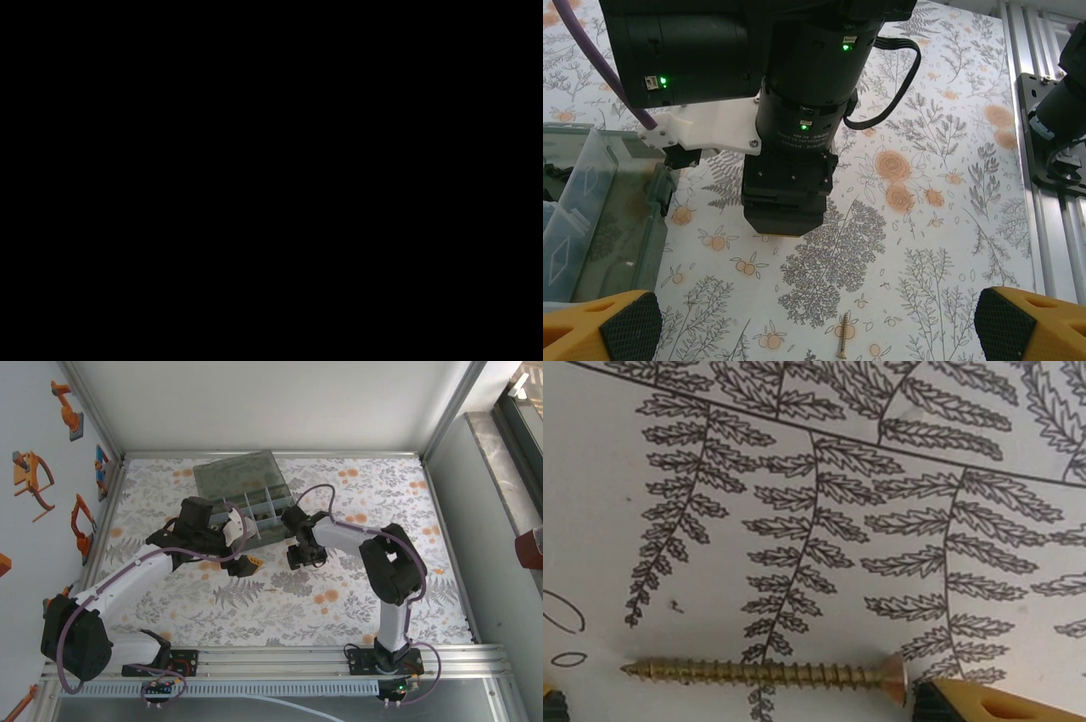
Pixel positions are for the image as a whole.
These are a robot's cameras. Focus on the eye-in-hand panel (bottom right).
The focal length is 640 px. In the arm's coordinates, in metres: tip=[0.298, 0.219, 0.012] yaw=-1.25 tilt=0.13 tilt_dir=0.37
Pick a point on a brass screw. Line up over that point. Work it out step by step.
Brass screw: pixel (766, 673)
Where the gripper would land: (741, 712)
Error right in the picture ≈ 0.003 m
Error up in the picture ≈ 0.007 m
Picture right, in the arm's axes = (cos(yaw), sin(yaw)) = (cos(-1.25), sin(-1.25)) = (0.315, -0.949)
Picture up, in the arm's axes = (-sin(yaw), cos(yaw)) = (0.949, 0.315)
Move = error right * picture right + error up * picture up = 0.003 * (0.315, -0.949) + 0.007 * (0.949, 0.315) = (0.008, -0.001) m
Goal = tip + move = (0.298, 0.219) + (0.008, -0.001) = (0.306, 0.218) m
Distance to move = sqrt(0.008^2 + (-0.001)^2) = 0.008 m
Lined up before the move (within 0.02 m)? 0.008 < 0.02, so yes
